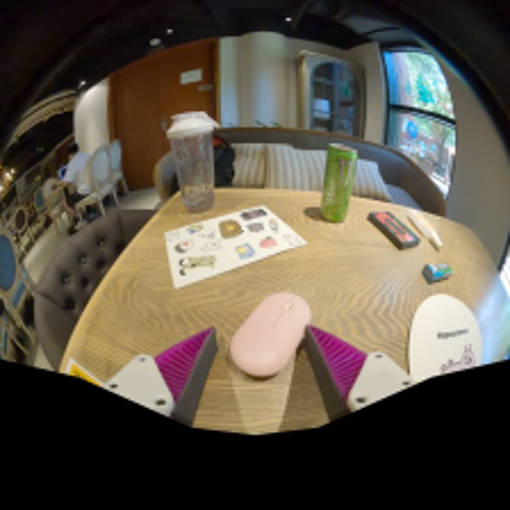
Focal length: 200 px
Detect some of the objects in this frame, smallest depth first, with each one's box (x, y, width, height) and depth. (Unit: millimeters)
green can: [321, 143, 36, 80], 298 mm
clear plastic cup: [166, 112, 53, 100], 302 mm
white sticker sheet: [164, 205, 143, 84], 313 mm
black and red box: [369, 212, 50, 38], 349 mm
striped cushion: [266, 143, 126, 60], 1038 mm
white chair: [153, 153, 27, 56], 1053 mm
striped cushion: [232, 143, 34, 44], 1186 mm
white chair: [75, 146, 46, 73], 1609 mm
white chair: [109, 139, 21, 55], 2075 mm

